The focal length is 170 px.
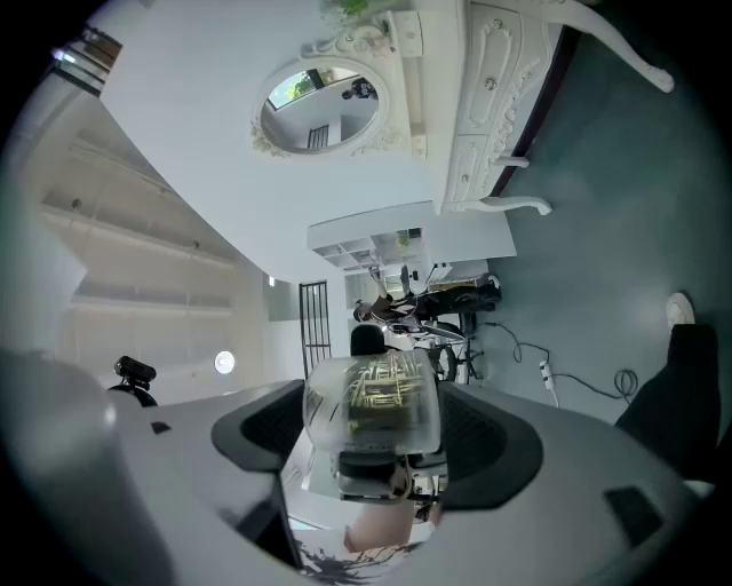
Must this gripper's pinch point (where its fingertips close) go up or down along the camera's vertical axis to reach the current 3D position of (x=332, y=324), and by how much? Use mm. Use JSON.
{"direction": "down", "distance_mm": 627}

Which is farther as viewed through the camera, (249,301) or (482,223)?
(249,301)

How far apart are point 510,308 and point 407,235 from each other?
132.7 centimetres

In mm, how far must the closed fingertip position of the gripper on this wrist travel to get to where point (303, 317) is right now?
4417

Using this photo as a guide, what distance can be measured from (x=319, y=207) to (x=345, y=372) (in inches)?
62.71

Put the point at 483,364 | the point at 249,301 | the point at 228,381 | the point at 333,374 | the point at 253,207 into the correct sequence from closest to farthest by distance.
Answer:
the point at 333,374 < the point at 253,207 < the point at 483,364 < the point at 228,381 < the point at 249,301

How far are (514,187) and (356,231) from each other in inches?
56.93

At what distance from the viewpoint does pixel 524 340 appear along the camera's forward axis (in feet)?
4.211

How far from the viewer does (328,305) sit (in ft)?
12.886

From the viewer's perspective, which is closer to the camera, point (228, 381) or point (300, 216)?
point (300, 216)

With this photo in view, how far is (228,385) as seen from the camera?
3150mm

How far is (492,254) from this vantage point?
1.291m

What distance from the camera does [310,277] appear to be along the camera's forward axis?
352.6cm

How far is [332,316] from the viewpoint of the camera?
3.911 meters

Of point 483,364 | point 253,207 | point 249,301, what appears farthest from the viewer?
point 249,301

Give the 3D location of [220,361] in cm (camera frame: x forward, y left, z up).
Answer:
(309.1, 336.2, -149.9)

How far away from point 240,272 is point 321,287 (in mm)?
2230

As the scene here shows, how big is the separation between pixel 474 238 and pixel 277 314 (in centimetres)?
462.8

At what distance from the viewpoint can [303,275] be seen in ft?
11.052

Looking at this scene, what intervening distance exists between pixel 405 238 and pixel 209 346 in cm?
445.7

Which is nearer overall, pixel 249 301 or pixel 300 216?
pixel 300 216

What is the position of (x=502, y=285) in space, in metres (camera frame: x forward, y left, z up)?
(1.642, -1.482, 0.104)

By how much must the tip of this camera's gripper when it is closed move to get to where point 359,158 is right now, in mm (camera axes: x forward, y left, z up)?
(784, 46, 877)

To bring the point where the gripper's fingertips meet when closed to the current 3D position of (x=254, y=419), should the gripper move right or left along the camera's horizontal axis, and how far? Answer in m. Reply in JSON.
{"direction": "left", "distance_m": 0.042}

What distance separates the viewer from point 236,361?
3.471 metres

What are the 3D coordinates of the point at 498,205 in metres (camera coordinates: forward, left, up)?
(0.805, -0.751, 0.520)

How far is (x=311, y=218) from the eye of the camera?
5.075ft
